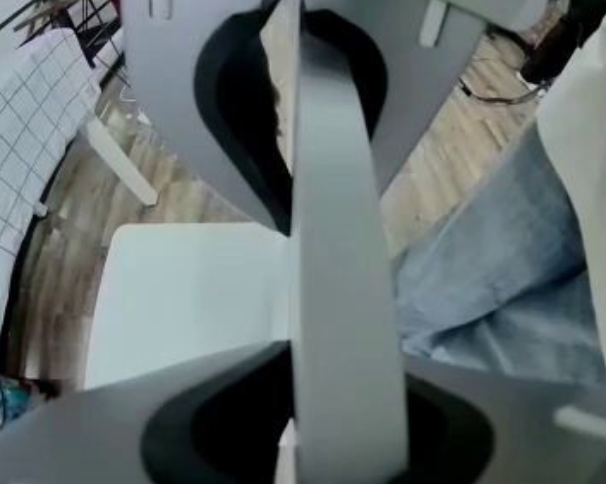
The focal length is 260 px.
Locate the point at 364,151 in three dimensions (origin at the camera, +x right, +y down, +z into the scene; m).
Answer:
(0.018, -0.026, 0.070)

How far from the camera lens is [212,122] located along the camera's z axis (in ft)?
0.224

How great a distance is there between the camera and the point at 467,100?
123.0 cm

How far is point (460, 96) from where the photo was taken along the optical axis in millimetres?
1240

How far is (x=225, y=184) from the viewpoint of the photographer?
0.090m

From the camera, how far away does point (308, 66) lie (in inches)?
3.29

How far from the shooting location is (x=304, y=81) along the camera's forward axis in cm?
8.1

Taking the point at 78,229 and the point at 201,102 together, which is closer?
the point at 201,102

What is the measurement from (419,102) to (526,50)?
9.825ft

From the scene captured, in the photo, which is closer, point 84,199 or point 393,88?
point 393,88

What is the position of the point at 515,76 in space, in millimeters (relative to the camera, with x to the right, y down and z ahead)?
(1617, -1211, 1367)

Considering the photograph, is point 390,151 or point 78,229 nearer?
point 390,151

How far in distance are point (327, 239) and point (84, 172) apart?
1.564 m

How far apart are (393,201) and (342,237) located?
993mm

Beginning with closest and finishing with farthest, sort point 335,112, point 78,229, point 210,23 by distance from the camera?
point 210,23, point 335,112, point 78,229

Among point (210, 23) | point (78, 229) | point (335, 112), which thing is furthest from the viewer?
point (78, 229)

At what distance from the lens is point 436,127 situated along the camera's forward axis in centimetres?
113.7

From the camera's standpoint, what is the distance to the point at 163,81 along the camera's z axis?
0.187ft

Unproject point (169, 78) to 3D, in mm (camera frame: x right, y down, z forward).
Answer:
(-36, -43, 56)

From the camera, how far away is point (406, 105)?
0.215ft

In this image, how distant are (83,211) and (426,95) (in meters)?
1.423

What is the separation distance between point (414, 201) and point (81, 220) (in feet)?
4.838

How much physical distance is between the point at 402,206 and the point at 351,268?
0.999 m
